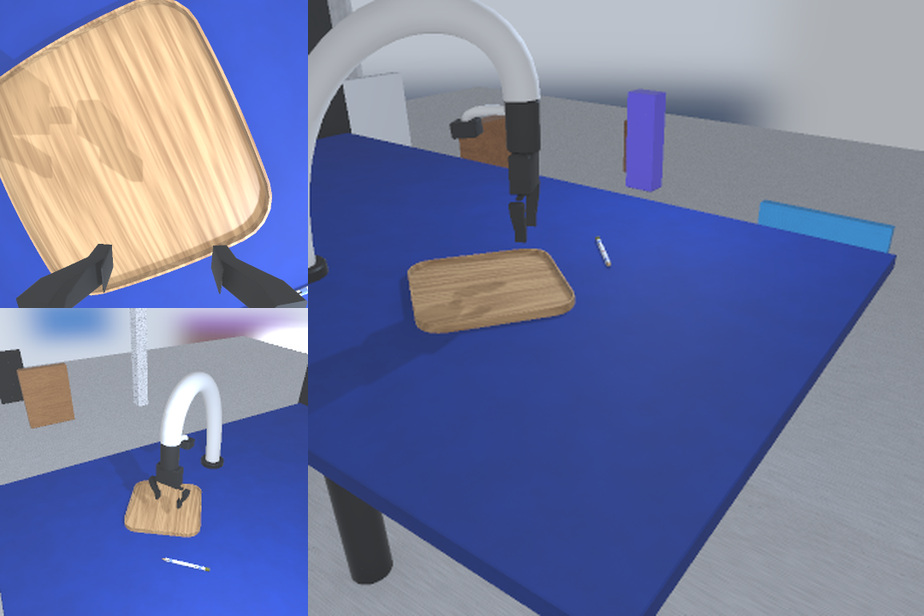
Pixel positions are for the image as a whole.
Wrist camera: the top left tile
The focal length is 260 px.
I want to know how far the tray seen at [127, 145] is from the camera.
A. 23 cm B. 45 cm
A. 23 cm
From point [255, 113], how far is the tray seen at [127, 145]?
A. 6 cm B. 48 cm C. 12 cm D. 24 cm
C. 12 cm
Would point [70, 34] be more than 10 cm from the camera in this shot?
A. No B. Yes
B. Yes
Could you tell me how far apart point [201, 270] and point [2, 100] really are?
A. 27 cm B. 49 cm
A. 27 cm
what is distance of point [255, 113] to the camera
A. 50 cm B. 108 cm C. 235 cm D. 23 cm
D. 23 cm
